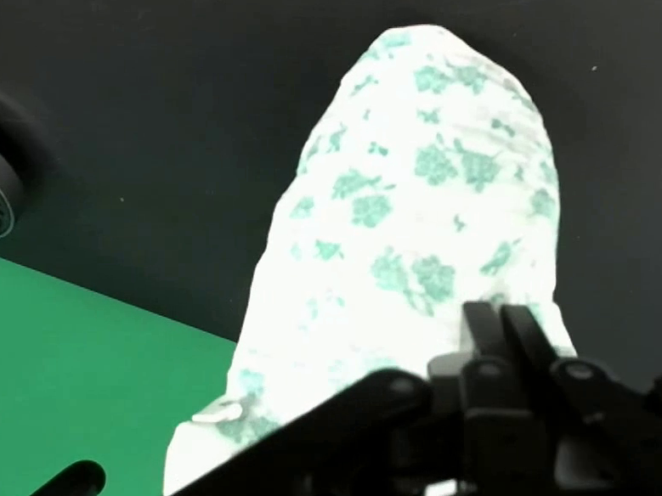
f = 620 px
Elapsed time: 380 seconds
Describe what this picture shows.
A black gripper is at the edge of a white cloth with a green floral pattern, which lies on a dark surface with a green area at the lower left.
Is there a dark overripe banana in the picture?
No, there is no banana in view.
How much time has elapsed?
380 seconds
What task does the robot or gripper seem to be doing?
Handling a piece of cloth
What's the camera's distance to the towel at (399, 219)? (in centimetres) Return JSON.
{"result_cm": 17.9}
